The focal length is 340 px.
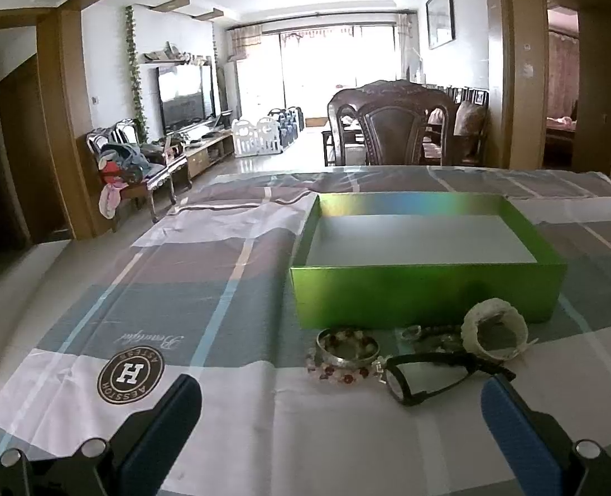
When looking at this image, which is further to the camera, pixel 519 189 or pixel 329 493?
pixel 519 189

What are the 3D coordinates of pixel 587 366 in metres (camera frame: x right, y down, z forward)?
(0.270, 0.109, 0.231)

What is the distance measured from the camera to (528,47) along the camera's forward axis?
65.78 inches

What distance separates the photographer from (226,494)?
189 mm

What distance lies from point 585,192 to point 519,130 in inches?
66.91

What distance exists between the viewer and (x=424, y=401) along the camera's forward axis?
9.60 inches

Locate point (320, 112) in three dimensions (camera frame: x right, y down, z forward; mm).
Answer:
(224, -2394, 5721)

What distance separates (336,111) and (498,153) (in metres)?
1.689

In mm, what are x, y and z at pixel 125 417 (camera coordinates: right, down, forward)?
(-169, 148, 254)

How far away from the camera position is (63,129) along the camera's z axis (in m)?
2.468

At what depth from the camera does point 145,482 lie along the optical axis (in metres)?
0.064

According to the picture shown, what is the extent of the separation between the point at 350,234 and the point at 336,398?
26.5 cm

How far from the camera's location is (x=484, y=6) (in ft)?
6.948

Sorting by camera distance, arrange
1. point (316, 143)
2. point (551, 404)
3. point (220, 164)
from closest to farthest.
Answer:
point (551, 404), point (220, 164), point (316, 143)

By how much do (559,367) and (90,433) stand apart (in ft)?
1.456

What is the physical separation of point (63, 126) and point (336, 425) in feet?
11.285

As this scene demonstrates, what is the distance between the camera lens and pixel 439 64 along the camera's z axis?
388.6 cm

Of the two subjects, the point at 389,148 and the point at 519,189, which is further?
the point at 389,148

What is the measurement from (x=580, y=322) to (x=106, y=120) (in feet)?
12.917

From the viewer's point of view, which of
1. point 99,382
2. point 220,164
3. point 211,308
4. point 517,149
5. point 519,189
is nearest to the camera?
point 99,382

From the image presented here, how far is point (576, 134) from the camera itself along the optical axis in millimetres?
2576

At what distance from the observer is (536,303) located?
28.8 centimetres

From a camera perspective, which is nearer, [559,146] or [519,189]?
[519,189]
